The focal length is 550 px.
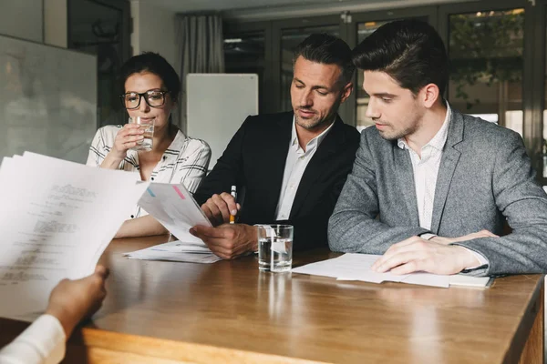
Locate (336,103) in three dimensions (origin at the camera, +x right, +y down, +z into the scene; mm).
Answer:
(231, -287, 2020)

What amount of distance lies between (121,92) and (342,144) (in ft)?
3.15

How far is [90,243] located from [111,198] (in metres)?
0.08

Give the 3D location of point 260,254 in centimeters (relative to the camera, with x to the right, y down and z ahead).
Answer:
(-3, 16, 123)

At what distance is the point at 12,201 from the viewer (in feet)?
2.63

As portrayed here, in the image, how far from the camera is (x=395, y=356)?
2.20 feet

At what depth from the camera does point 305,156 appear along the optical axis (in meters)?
2.04

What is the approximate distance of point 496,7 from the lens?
5.09 metres

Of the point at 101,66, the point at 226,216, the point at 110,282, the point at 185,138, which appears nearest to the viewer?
the point at 110,282

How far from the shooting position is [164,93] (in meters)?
2.19

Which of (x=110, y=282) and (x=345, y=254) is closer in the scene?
(x=110, y=282)

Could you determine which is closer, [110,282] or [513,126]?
[110,282]

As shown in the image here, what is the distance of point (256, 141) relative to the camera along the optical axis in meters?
2.05

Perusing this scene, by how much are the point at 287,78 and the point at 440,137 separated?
14.6ft

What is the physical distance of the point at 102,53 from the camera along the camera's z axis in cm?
501

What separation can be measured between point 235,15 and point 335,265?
517 centimetres

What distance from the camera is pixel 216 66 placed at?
587 centimetres

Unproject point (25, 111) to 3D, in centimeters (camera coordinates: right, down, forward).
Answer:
(-176, -50, 394)

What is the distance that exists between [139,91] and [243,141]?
47cm

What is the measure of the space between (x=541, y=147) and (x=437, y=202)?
3998 mm

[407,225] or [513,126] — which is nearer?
[407,225]

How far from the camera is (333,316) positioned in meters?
0.84

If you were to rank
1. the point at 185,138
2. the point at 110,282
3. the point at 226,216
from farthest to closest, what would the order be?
the point at 185,138, the point at 226,216, the point at 110,282
